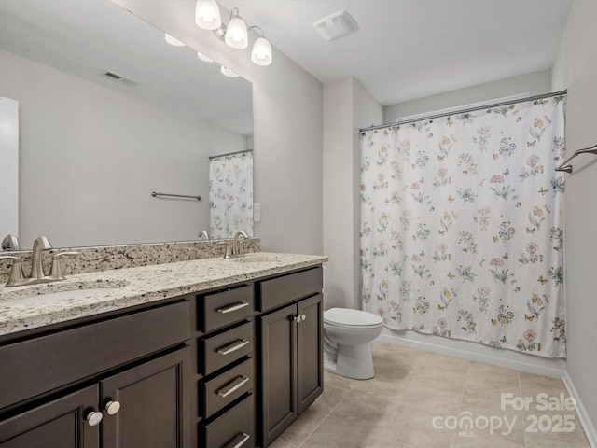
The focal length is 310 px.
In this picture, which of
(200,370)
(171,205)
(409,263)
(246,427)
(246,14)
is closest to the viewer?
(200,370)

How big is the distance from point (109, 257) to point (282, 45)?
6.11 feet

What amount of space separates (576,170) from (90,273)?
2521 millimetres

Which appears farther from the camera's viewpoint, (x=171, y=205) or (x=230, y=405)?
(x=171, y=205)

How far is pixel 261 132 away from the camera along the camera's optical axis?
2.20 metres

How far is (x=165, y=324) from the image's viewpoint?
3.15 ft

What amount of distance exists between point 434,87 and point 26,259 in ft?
10.9

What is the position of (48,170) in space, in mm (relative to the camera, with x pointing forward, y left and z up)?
(1212, 962, 207)

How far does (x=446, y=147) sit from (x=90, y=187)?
2.43m

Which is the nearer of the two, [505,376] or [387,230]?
[505,376]

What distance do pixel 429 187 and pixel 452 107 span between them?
111 centimetres

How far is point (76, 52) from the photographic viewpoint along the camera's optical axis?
1.30 m

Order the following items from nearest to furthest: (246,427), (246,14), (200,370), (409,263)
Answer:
(200,370)
(246,427)
(246,14)
(409,263)

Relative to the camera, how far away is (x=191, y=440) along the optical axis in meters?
1.04

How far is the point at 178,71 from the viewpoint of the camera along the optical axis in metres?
1.70

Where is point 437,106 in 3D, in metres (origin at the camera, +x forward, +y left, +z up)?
(3.22, -1.42, 1.20)

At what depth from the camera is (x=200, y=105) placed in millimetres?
1818

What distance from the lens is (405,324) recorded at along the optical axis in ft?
8.91

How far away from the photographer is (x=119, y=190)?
1.43 metres

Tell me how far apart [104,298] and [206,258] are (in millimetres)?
992

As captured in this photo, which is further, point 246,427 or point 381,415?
point 381,415

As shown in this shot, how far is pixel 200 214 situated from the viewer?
1.82m

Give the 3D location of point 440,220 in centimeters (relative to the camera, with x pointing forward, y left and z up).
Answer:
(255, -115, 3)
